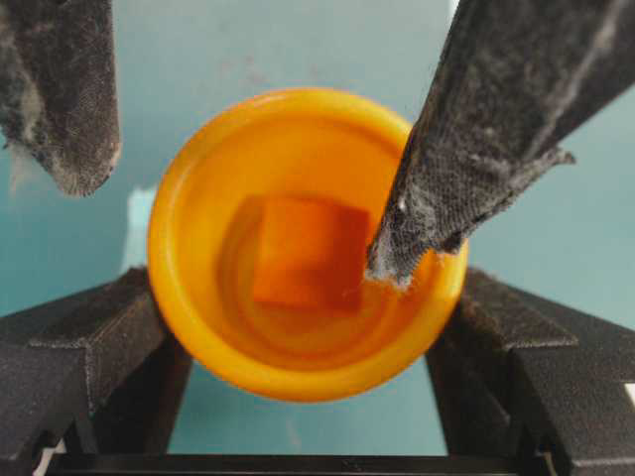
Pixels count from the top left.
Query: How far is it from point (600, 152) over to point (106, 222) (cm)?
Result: 15.5 cm
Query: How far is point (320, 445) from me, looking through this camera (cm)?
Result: 18.8 cm
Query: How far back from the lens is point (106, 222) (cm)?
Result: 19.1 cm
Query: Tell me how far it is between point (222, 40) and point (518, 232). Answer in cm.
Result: 10.9 cm
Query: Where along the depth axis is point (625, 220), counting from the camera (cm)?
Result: 19.7 cm
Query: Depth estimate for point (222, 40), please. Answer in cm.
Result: 19.6 cm
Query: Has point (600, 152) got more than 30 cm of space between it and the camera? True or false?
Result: False
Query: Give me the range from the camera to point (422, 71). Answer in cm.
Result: 19.7 cm
